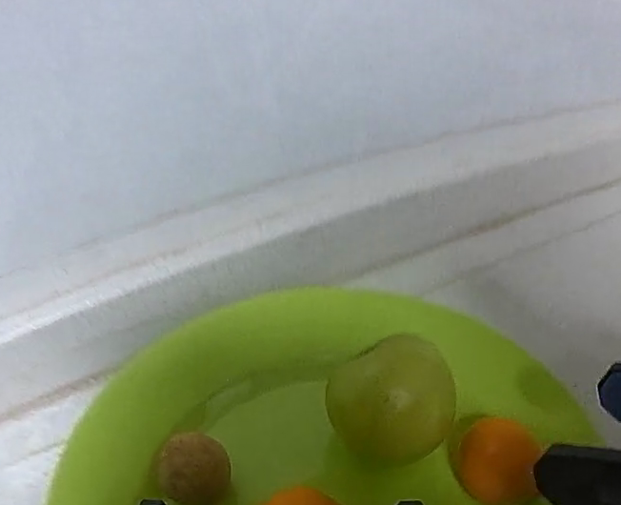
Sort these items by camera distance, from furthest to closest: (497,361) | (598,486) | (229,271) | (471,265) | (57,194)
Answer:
(471,265) → (229,271) → (497,361) → (57,194) → (598,486)

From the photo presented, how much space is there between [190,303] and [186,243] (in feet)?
0.09

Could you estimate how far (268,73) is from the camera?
243 millimetres

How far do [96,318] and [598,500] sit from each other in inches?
8.29

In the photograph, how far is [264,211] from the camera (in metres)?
0.28

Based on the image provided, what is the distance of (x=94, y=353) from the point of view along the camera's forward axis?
0.835ft

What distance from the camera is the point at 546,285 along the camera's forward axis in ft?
1.03

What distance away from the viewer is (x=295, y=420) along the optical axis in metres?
0.23

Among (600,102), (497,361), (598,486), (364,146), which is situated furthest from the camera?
(600,102)

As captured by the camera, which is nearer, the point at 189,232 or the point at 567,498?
the point at 567,498

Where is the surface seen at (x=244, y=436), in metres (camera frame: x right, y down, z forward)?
(-0.027, 0.075, 0.229)

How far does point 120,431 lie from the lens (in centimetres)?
21.6

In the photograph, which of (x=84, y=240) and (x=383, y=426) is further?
(x=84, y=240)

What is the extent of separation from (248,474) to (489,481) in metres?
0.09

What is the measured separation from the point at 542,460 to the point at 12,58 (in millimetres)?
210

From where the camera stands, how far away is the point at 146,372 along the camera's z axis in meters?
0.24

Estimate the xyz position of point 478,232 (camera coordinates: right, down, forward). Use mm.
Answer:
(102, -14, 348)

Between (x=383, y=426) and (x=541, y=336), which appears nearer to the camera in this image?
(x=383, y=426)

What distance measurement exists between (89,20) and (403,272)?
207mm

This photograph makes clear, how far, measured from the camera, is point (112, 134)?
221mm

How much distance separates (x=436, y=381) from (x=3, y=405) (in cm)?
19.4

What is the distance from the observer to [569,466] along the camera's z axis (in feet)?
0.41

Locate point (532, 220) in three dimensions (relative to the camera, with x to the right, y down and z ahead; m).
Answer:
(0.144, -0.025, 0.362)
